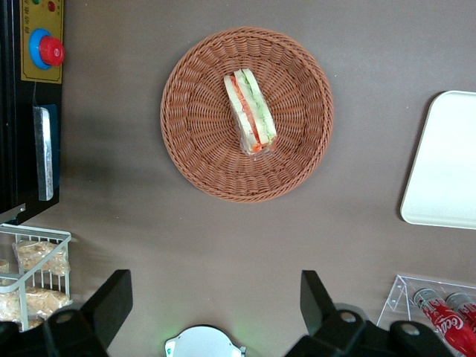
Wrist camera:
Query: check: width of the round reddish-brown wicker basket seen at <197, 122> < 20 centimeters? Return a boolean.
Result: false
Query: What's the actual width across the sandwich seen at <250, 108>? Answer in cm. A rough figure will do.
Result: 5
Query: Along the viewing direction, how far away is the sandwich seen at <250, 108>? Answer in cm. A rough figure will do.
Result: 46
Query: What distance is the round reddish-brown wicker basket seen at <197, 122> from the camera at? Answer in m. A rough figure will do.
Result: 0.53
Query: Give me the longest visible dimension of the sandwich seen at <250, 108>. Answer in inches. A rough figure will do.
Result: 5
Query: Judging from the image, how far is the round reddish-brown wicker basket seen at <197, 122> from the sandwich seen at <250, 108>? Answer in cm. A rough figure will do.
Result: 12
